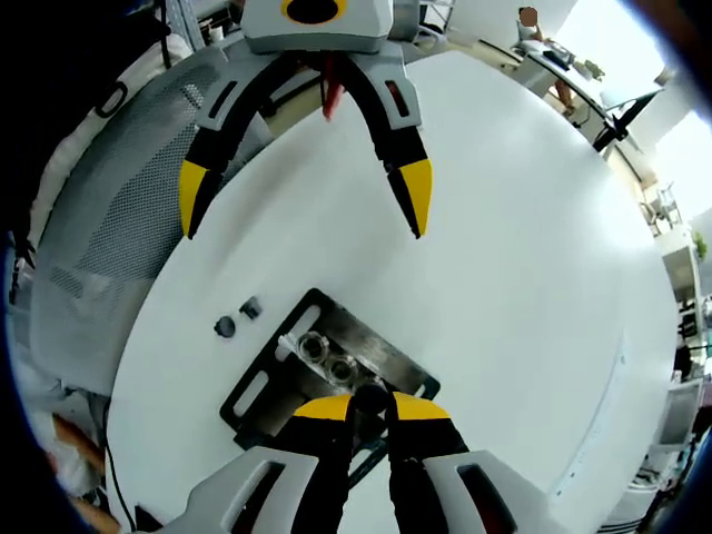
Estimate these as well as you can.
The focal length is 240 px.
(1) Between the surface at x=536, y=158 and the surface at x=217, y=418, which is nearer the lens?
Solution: The surface at x=217, y=418.
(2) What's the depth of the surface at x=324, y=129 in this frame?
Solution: 23.9 centimeters.
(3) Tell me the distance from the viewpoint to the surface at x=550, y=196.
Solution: 24.4 centimeters.
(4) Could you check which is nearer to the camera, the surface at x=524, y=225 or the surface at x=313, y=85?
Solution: The surface at x=524, y=225.
